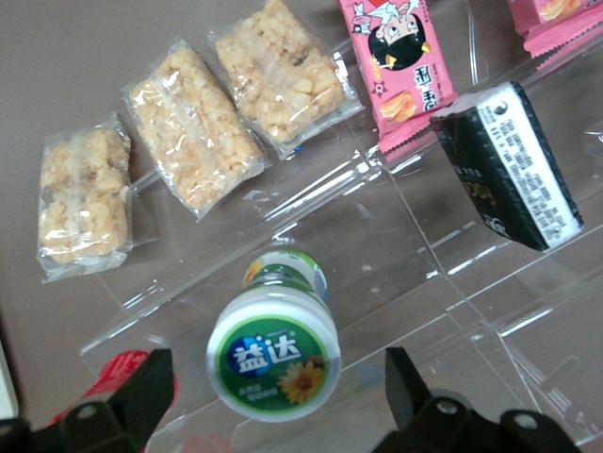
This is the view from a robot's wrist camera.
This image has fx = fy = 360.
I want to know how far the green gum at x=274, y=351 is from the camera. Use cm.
About 14.4 centimeters.
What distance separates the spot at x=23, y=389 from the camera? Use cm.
About 34.6 centimeters.
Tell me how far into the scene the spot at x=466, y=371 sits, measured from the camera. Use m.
About 0.328 meters.
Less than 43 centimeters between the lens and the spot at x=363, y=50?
Yes.
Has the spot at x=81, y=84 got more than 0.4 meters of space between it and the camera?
No.
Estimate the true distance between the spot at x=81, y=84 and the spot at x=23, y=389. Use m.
About 0.291 meters.
